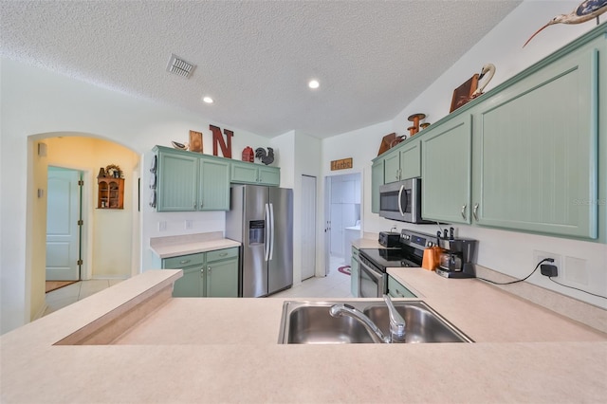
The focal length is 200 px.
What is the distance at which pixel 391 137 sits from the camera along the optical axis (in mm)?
2939

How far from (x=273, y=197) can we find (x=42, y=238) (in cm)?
294

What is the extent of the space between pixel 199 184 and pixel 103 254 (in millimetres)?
2698

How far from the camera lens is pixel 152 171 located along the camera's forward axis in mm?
2648

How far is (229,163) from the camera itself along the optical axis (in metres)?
3.12

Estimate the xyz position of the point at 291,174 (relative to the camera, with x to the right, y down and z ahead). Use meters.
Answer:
(-0.21, -0.50, 3.64)

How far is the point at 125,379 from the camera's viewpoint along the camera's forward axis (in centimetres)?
48

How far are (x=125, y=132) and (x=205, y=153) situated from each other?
0.94 meters

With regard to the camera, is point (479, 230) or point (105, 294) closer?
point (105, 294)

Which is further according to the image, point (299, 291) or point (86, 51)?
point (299, 291)

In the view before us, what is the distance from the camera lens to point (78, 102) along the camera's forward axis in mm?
2219

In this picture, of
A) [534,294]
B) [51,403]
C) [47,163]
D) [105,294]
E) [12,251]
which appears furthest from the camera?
[47,163]

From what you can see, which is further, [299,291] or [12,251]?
[299,291]

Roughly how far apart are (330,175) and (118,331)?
3.60m

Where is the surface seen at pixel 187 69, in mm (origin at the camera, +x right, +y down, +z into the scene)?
(-1127, -1284, 1965)

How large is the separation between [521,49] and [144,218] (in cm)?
393

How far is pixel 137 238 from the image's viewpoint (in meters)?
3.51

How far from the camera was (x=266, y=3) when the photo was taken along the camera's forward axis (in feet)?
4.37

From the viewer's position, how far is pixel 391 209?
7.59 ft

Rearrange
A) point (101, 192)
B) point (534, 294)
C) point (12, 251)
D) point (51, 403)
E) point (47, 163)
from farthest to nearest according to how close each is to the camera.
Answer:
point (101, 192) > point (47, 163) > point (12, 251) > point (534, 294) > point (51, 403)

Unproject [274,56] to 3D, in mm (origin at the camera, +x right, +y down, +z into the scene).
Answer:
(-256, -1290, 1794)

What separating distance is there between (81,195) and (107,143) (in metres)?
1.05

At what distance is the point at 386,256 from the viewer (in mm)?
2166
